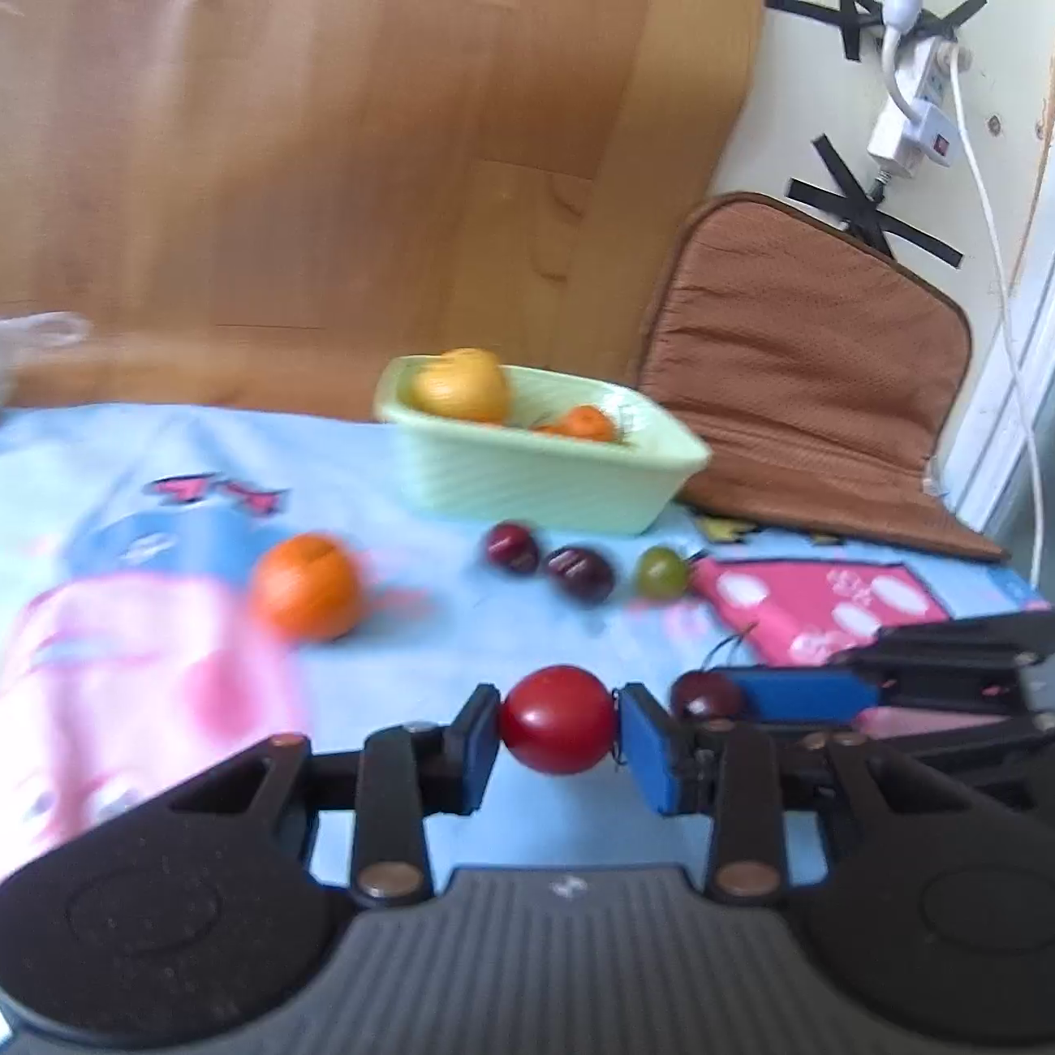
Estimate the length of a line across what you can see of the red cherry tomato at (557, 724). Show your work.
True size ~ 2.8 cm
Edge pixels: (557, 665), (557, 774)
Size in the image = 774 - 665 = 109 px
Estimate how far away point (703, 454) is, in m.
0.318
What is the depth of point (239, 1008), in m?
0.036
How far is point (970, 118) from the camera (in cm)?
38.8
